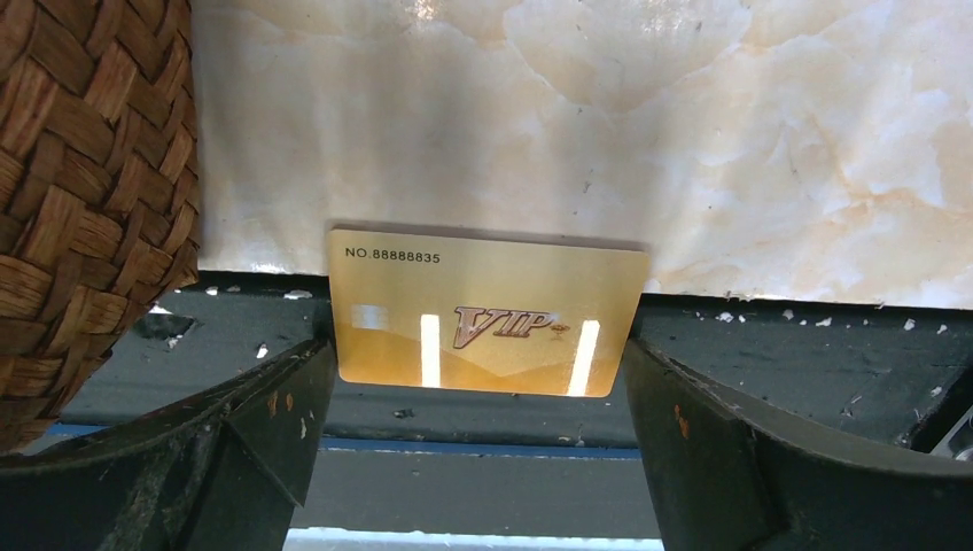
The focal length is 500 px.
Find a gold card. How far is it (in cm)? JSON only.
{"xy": [471, 315], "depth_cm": 14.2}
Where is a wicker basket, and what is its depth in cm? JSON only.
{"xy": [99, 189], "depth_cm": 8.2}
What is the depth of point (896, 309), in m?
0.143
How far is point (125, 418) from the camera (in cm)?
16.9
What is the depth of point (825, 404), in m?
0.163
